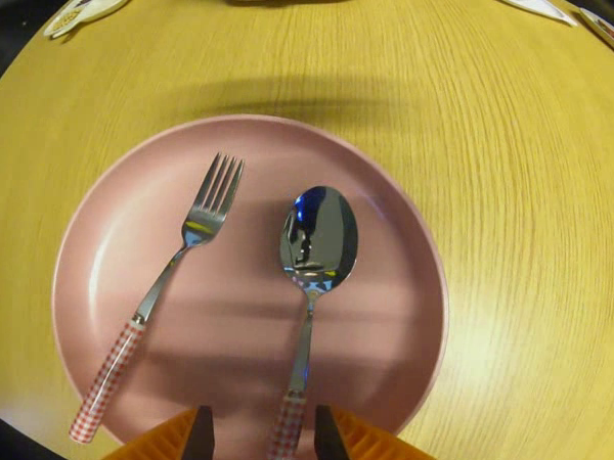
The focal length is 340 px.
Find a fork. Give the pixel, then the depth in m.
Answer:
(160, 290), 0.159 m

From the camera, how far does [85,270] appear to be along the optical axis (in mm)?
165

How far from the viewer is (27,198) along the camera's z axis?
0.21 meters

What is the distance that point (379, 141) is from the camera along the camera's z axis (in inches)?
7.00

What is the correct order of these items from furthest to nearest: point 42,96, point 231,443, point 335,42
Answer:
point 42,96 → point 335,42 → point 231,443

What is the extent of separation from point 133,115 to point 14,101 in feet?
0.80

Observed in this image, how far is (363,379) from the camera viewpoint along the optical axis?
13.9cm

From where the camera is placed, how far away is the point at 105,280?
0.554 ft

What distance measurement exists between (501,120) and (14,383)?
0.43 m

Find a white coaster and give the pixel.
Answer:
(539, 3)

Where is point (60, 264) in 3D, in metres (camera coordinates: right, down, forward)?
(-0.140, 0.017, 0.154)

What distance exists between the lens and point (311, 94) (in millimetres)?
193

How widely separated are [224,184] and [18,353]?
23.4 centimetres

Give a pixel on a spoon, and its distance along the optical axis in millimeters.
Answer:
[313,288], 147 millimeters

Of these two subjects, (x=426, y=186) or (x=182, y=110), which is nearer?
(x=426, y=186)

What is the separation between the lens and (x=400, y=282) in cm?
14.6

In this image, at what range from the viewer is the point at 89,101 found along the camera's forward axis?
22.7 cm

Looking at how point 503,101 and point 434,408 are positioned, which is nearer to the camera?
point 434,408

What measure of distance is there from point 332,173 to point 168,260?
10.0cm

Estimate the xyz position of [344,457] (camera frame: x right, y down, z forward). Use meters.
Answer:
(0.015, 0.084, 0.086)

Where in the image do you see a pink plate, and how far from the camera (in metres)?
[382,331], 0.143 metres
